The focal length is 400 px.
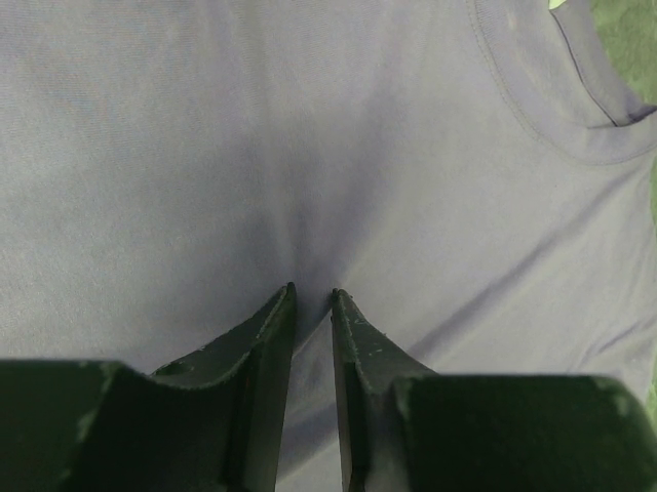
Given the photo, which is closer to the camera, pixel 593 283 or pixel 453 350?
pixel 453 350

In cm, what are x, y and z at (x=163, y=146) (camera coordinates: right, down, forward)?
(-5.3, -3.3, 13.0)

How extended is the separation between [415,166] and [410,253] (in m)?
0.04

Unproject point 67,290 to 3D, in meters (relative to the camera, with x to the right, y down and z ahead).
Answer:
(-0.079, 0.013, 0.120)

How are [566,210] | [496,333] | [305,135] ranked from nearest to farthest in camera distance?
1. [305,135]
2. [496,333]
3. [566,210]

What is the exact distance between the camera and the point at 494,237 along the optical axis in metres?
0.20

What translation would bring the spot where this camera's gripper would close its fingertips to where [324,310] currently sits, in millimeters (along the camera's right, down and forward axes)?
(5, 7, 11)

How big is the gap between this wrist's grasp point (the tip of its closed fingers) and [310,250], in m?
0.02

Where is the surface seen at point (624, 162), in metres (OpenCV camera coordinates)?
(0.187, -0.054, 0.250)

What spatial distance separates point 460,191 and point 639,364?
0.665 feet

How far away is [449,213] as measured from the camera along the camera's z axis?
186 mm

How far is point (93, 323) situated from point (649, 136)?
0.33m

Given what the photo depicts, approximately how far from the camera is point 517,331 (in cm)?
21.3

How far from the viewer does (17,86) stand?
0.11 meters

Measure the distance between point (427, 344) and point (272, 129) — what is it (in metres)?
0.12

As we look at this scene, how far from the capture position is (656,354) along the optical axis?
282 mm

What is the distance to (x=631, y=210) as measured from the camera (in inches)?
10.13

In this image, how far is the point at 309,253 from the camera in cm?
15.6

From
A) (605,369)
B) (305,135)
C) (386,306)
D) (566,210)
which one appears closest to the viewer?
(305,135)

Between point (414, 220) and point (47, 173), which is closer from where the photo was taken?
point (47, 173)

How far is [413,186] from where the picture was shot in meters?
0.18

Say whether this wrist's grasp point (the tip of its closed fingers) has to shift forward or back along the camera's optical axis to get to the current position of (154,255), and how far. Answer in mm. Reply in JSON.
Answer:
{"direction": "back", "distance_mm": 19}

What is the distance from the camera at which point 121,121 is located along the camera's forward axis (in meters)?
0.12

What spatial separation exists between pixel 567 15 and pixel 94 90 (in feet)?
0.78

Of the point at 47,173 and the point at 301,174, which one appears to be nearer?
the point at 47,173

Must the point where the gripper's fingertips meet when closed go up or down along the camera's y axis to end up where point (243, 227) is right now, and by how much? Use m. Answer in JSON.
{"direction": "up", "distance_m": 0.025}

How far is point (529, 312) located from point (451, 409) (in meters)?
0.21
